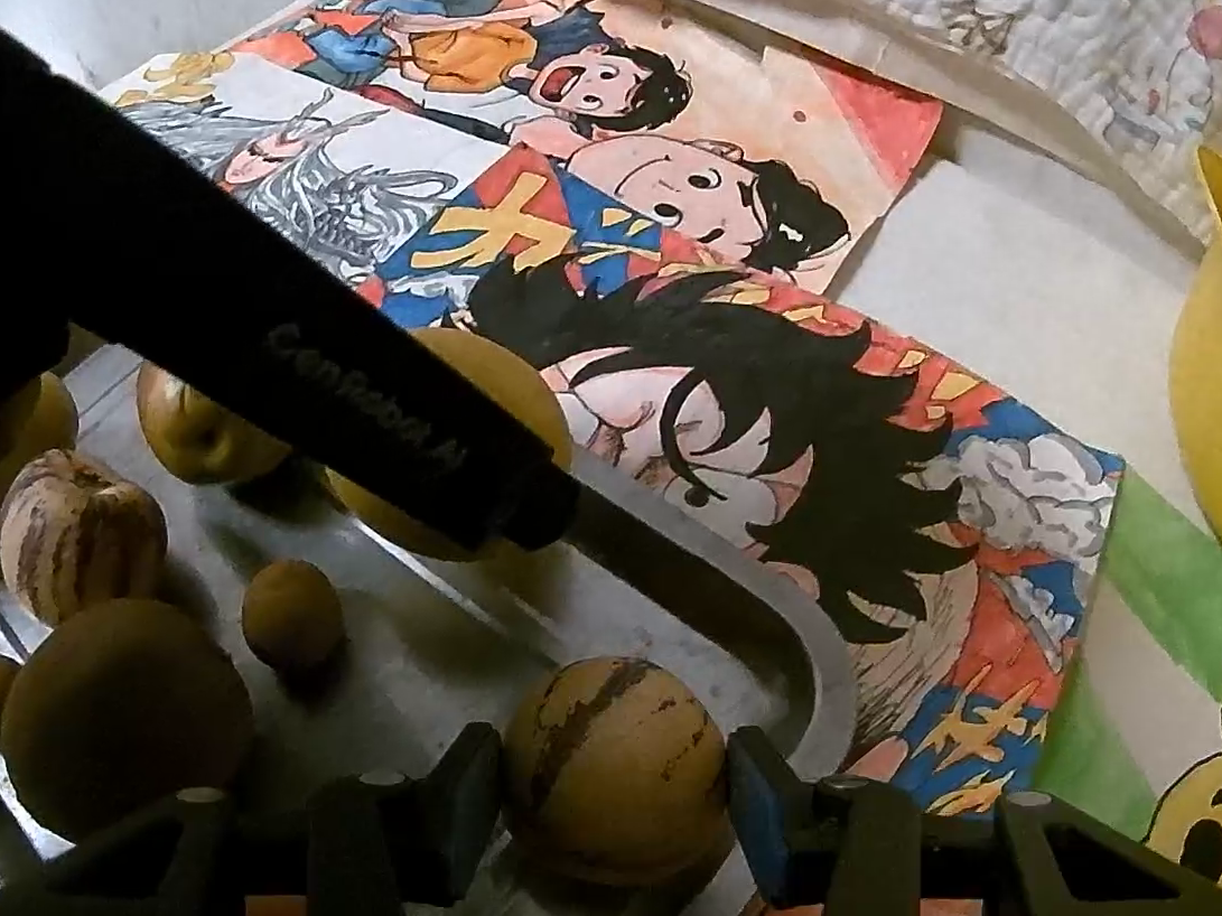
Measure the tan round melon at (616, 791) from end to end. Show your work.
Real size ≈ 3.9 cm
Edge pixels: (608, 656), (622, 887)
Size in the image = √((622 − 608)² + (887 − 656)²) = 231 px
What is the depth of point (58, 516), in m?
0.177
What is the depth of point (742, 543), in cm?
23.9
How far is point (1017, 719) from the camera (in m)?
0.198
